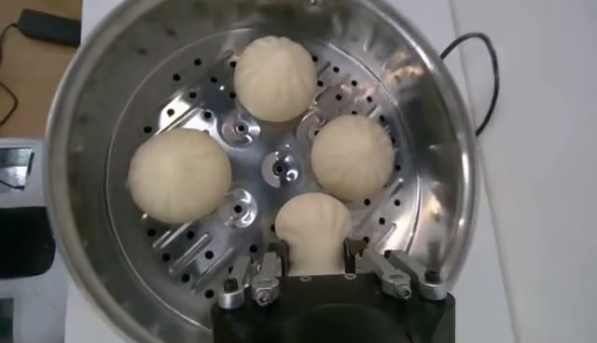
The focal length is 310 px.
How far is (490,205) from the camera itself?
1.631 ft

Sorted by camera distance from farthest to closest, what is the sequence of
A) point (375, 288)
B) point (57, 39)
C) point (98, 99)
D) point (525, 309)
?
point (57, 39) > point (525, 309) > point (98, 99) > point (375, 288)

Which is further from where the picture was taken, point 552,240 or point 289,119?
point 552,240

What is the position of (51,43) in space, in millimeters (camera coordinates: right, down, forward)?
(-917, -492, 1117)

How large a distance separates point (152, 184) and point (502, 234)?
507 millimetres

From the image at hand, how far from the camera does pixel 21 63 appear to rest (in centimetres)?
108.3

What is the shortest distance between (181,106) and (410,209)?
22.8 centimetres

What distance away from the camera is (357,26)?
0.872 ft

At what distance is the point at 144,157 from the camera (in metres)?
0.221

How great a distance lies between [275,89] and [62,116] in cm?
13.9

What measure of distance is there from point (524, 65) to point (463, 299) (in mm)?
407

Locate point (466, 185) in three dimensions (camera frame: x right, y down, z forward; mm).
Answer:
(124, 6, 230)

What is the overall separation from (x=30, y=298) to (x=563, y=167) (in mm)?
1190

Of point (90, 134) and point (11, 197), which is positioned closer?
point (90, 134)

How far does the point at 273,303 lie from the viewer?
14.5cm

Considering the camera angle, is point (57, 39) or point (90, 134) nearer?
point (90, 134)

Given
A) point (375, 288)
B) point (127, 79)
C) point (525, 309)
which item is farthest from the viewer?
point (525, 309)

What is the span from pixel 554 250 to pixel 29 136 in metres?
1.467

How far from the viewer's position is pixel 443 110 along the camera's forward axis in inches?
9.80

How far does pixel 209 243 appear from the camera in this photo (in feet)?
0.843

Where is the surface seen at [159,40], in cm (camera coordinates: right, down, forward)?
(-11.1, -10.8, 24.0)

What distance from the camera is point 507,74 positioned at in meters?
0.514

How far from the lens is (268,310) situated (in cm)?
13.9
